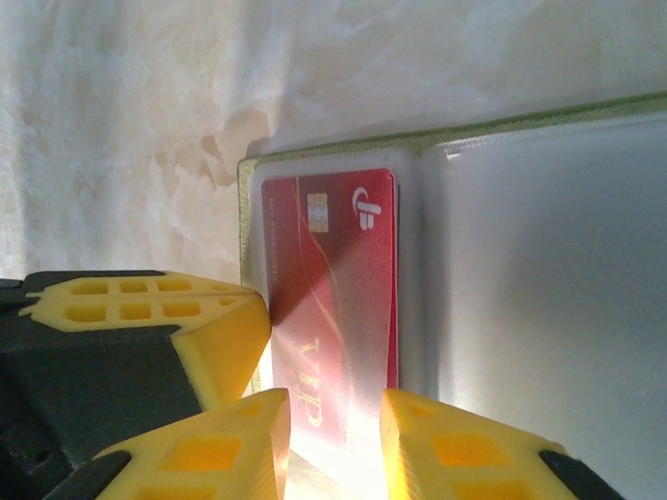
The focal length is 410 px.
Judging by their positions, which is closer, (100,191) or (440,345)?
(440,345)

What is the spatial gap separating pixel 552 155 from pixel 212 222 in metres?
0.126

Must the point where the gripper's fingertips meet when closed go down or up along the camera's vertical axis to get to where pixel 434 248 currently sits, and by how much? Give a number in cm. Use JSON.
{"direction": "up", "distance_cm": 3.7}

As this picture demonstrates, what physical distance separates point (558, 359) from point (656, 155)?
1.83 inches

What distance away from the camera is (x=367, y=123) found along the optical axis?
0.383ft

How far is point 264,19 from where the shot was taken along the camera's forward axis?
137 millimetres

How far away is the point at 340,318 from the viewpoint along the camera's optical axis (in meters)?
0.115

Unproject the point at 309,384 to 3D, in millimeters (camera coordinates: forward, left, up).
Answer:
(129, 8, -41)

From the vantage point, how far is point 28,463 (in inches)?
3.82

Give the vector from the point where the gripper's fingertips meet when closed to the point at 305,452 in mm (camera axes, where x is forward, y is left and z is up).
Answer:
(43, 10, -31)

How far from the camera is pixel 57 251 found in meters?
0.281

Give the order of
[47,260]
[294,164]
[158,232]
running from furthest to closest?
[47,260] > [158,232] > [294,164]

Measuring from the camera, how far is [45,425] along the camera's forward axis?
9.5 cm

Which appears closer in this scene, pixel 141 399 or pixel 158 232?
pixel 141 399

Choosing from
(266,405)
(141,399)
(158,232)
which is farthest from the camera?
(158,232)

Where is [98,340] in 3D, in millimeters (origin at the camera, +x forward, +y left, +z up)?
(94, 54, -20)

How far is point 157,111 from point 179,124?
1.9 centimetres

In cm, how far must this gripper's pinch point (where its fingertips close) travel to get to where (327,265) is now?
3.9

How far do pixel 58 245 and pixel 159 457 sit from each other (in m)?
0.272

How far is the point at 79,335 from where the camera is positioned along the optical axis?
95 mm

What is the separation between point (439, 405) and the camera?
80mm

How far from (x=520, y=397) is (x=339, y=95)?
0.313ft

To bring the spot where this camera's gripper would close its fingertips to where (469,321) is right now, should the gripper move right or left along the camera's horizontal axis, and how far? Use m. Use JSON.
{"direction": "right", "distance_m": 0.034}

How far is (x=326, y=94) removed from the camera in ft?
0.408

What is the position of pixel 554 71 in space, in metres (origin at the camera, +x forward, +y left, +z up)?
(0.087, -0.047, 0.039)

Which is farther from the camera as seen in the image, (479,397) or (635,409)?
(479,397)

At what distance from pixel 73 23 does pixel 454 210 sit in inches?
9.56
